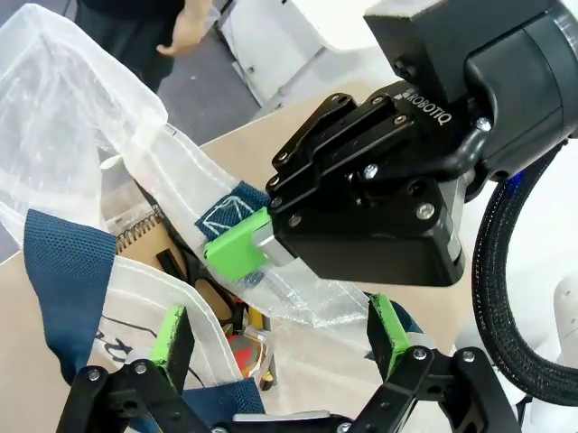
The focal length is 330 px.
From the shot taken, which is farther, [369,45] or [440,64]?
[369,45]

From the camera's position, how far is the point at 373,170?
0.395ft

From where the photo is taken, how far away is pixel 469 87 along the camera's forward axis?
0.335 feet

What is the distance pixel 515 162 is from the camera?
0.111m

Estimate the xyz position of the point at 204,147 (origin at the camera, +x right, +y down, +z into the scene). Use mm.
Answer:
(-112, -98, 421)

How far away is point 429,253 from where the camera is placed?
9.5cm

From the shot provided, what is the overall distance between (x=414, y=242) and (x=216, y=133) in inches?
61.93

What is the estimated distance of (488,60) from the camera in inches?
3.65

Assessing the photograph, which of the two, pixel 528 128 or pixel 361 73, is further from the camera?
pixel 361 73

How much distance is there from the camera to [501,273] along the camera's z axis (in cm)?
16.5

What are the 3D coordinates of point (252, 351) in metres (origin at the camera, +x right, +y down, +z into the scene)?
(-0.036, 0.130, 0.306)

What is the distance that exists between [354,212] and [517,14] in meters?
0.102

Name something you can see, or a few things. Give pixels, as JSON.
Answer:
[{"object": "spiral-bound notebook", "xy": [136, 236]}]

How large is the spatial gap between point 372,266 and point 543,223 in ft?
3.525

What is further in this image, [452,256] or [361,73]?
[361,73]

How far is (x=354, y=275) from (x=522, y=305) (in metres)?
1.265

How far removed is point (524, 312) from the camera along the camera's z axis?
990mm

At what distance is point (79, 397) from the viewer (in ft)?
0.246
